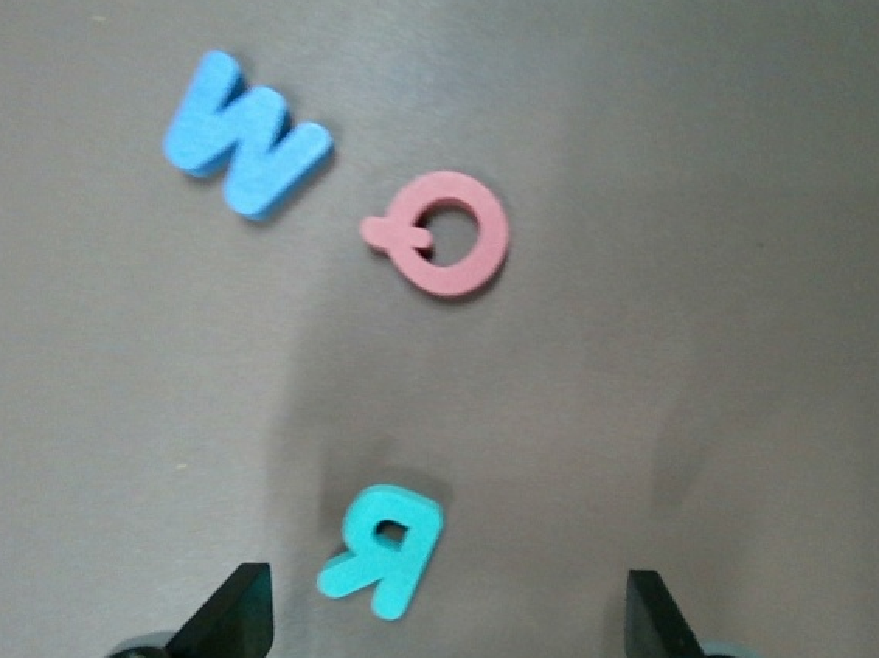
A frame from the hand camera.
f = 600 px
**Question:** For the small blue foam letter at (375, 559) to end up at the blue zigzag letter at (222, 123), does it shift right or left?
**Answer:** left

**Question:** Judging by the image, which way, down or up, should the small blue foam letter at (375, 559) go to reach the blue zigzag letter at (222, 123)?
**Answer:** up

